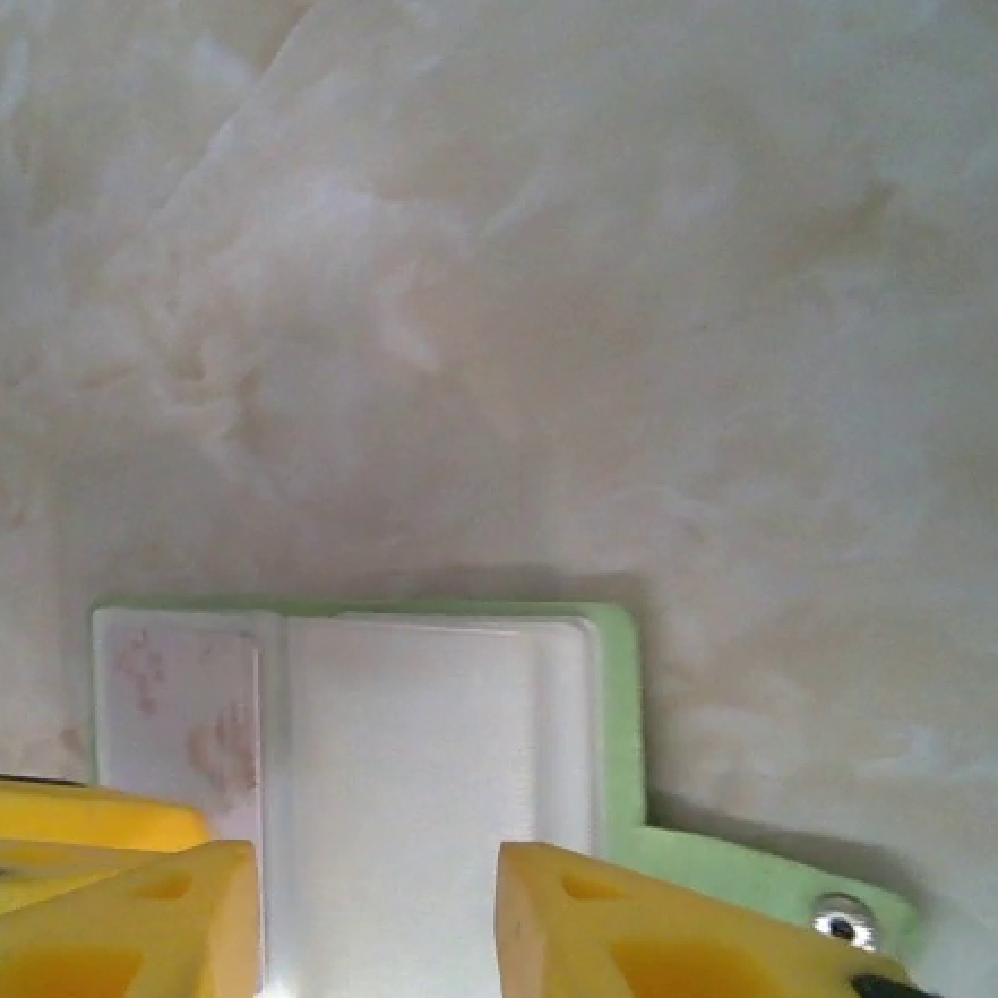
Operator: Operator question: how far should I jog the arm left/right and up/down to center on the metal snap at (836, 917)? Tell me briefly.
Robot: 77 mm right and 47 mm down, roughly.
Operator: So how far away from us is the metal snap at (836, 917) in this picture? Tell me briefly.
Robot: Roughly 148 mm from the viewpoint.
